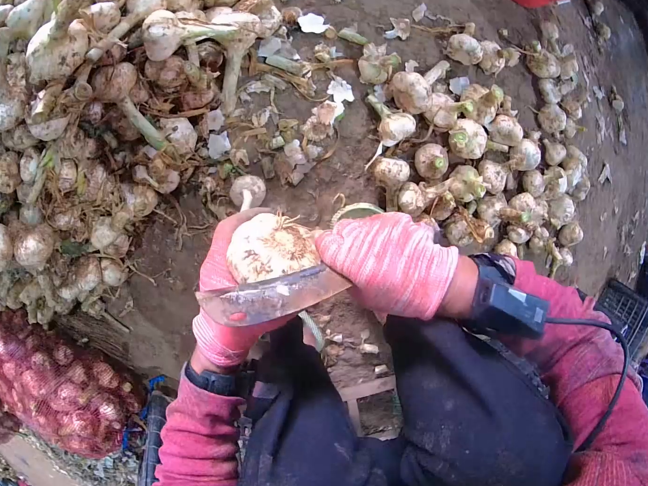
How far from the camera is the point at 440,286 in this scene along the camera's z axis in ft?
0.674

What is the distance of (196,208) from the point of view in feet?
1.359

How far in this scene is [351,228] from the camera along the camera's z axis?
21.6 cm

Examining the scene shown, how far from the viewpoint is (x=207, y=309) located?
0.155 meters

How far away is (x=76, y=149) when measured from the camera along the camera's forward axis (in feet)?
0.787

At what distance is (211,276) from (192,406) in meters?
0.117

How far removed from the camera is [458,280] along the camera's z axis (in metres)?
0.218

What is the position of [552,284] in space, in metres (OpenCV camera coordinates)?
(0.219, 0.039, 0.208)

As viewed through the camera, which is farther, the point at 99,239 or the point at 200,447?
the point at 99,239

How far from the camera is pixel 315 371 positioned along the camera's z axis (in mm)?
300

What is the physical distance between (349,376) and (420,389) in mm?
373

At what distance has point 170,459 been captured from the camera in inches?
7.58

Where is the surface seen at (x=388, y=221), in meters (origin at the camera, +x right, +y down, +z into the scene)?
(0.048, -0.016, 0.211)

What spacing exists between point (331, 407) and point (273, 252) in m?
0.177

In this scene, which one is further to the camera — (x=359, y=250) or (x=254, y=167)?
(x=254, y=167)

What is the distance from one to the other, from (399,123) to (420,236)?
0.214 metres

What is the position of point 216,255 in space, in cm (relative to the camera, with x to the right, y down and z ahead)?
(-8.2, 1.0, 21.0)

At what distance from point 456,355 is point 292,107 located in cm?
37.0

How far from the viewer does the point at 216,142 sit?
1.238ft

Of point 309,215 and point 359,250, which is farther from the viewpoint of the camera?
point 309,215

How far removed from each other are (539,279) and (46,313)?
708 millimetres
